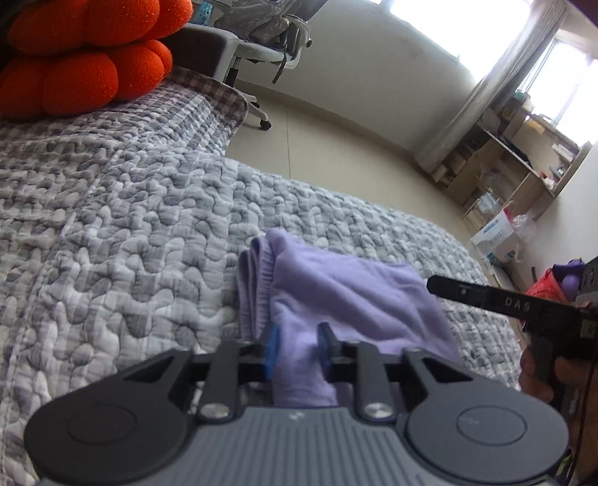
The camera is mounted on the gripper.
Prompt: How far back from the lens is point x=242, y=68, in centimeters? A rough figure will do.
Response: Close to 166 cm.

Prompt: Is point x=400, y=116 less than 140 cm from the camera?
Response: no

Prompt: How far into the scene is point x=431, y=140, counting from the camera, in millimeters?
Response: Close to 2044 mm.

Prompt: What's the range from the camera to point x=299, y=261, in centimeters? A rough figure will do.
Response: 19 cm or so.

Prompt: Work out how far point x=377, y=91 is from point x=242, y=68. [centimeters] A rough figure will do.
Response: I'd say 105 cm.

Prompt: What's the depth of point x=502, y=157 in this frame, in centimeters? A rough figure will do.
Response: That's 179 cm.

